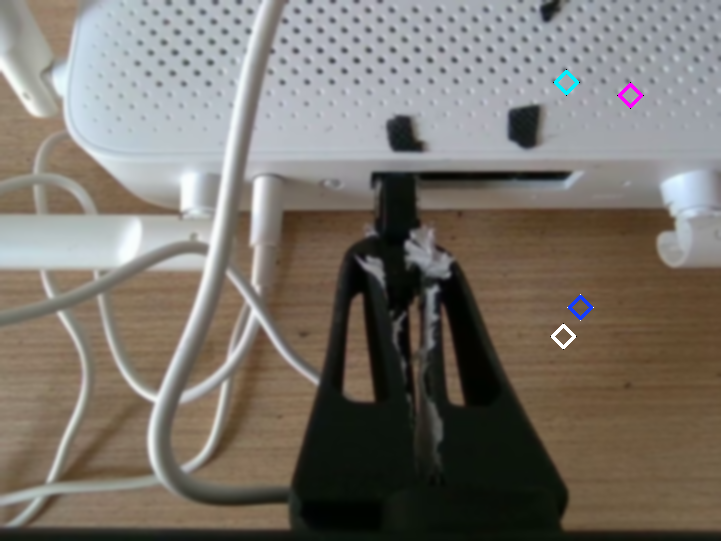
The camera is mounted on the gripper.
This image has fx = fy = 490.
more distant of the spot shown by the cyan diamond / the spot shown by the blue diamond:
the spot shown by the blue diamond
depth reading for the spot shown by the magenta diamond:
4.6in
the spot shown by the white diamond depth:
6.4in
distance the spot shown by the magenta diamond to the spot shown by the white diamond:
3.1in
